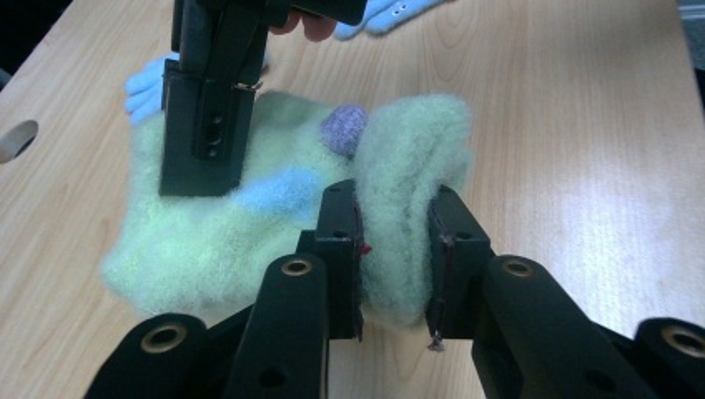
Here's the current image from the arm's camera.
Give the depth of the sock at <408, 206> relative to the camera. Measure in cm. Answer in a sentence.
From where the picture was taken, the sock at <408, 206> is about 9.0 cm away.
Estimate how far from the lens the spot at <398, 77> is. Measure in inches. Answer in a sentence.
Seen from the camera, the spot at <398, 77> lies at a depth of 9.5 in.
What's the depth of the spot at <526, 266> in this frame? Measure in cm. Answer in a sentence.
In camera coordinates, the spot at <526, 266> has a depth of 7.0 cm.
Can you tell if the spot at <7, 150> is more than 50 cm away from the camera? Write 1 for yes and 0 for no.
0
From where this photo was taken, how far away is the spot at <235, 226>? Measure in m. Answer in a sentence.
Measured from the camera, the spot at <235, 226> is 0.097 m away.
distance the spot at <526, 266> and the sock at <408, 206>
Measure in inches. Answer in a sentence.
Measured point to point, the spot at <526, 266> and the sock at <408, 206> are 1.2 in apart.
